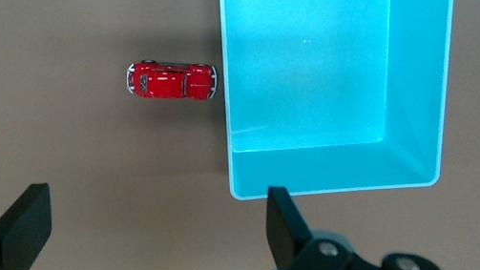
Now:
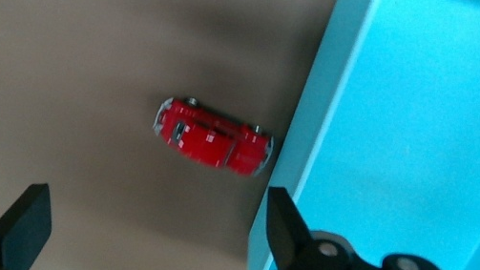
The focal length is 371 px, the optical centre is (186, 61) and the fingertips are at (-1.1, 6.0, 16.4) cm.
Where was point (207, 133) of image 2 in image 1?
[162, 74]
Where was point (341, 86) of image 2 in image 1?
[222, 13]
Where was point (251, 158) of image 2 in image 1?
[202, 85]
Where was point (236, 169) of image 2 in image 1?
[195, 97]
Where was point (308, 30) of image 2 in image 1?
out of view
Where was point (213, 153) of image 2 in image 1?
[173, 88]
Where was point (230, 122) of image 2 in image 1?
[179, 65]
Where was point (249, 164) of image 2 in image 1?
[203, 90]
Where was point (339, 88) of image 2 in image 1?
[221, 15]
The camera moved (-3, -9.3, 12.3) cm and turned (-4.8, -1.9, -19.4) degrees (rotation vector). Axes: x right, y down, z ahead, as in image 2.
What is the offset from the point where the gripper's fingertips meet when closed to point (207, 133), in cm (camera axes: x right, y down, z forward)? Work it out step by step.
Same point in image 1: (162, 74)
Lens distortion: small
Corrected for the turn = (162, 74) rotated by (4.8, 1.9, 19.4) degrees = (176, 37)
Shift in y = 37 - 133 = -96 px
Pixels from centre = 37 - 61 = -24 px
Depth = (focal length * move down - pixels from centre * move ahead) / shift = (371 * (-9.3) - (-24) * 12.3) / (-96) = (-3450.3 - (-295.2)) / (-96) = -3155.1 / (-96) = 32.9 cm
Right of the camera = (x - centre x) * depth / focal length = (207 - 186) * 32.9 / 371 = 1.9 cm
Down from the camera = (y - centre y) * depth / focal length = (133 - 61) * 32.9 / 371 = 6.4 cm
Offset = (right, down, depth) - fingertips = (1.9, 6.4, 32.9) - (-1.1, 6.0, 16.4) = (3.0, 0.4, 16.5) cm
Would the fingertips close on that exact spot? no
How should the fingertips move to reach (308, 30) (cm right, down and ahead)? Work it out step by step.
Same point in image 1: out of view, so can't triangulate
Estimated depth: about 33.3 cm
Right of the camera = (x - centre x) * depth / focal length = (308 - 186) * 33.3 / 371 = 11.0 cm
Down from the camera = (y - centre y) * depth / focal length = (30 - 61) * 33.3 / 371 = -2.8 cm
Offset = (right, down, depth) - fingertips = (11.0, -2.8, 33.3) - (-1.1, 6.0, 16.4) = (12.1, -8.8, 16.9) cm
Would the fingertips close on that exact spot? no
